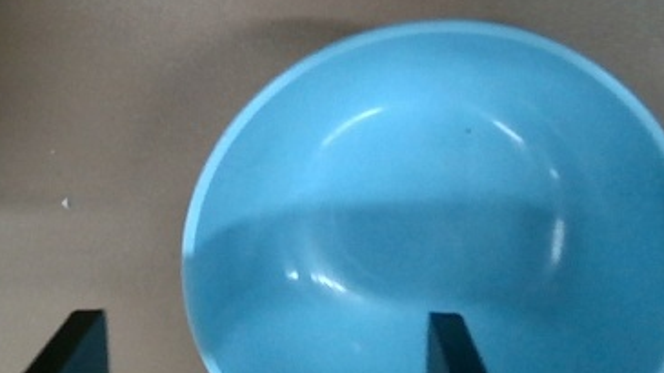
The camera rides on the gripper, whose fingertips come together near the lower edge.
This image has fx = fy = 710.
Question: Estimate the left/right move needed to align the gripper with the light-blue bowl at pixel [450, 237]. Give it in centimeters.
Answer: Right by 5.5 centimeters

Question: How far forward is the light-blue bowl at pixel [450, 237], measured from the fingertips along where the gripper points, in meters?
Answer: 0.062 meters

